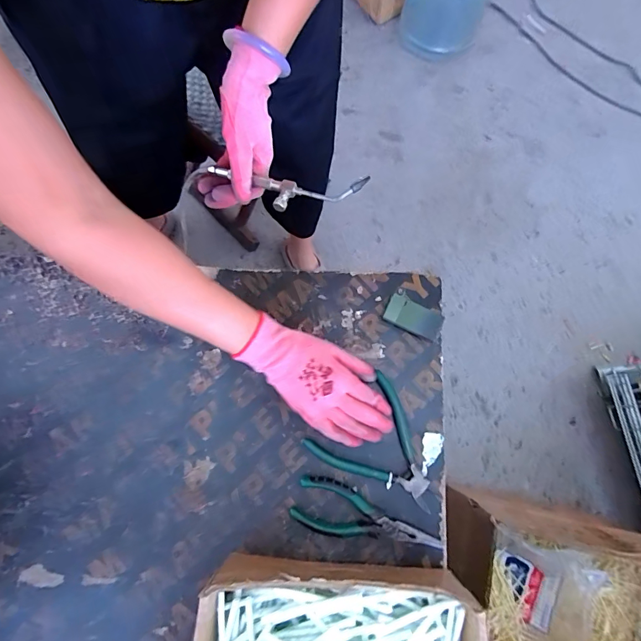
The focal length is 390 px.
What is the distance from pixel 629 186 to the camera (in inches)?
45.81

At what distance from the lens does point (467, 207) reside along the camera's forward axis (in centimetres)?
115.4

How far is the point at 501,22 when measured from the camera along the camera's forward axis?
129.7 cm

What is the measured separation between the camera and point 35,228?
0.894 ft

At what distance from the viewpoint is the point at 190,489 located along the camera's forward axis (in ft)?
1.422

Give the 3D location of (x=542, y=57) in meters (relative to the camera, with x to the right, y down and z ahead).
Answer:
(0.725, -0.861, 1.277)

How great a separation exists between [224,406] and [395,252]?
77.6 cm

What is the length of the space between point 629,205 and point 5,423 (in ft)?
4.983

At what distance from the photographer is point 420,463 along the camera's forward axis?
433 mm

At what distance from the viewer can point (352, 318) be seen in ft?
1.565

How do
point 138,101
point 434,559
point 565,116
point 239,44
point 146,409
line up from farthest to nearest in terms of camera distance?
point 565,116, point 138,101, point 146,409, point 434,559, point 239,44

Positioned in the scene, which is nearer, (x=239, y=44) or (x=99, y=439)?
(x=239, y=44)

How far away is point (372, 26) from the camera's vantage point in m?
1.296

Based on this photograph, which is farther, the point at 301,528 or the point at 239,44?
the point at 301,528

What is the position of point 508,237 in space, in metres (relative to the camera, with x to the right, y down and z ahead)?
(0.543, -0.239, 1.128)

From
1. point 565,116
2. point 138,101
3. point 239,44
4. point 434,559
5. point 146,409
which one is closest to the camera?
point 239,44

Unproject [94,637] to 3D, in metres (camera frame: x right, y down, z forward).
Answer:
(-0.233, 0.328, 0.403)

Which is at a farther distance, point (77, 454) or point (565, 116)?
point (565, 116)

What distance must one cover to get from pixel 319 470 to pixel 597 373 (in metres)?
0.920

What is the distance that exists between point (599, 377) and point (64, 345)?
46.00 inches

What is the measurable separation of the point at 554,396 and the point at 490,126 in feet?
2.719

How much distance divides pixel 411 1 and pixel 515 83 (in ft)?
1.410

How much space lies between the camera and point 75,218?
280 millimetres
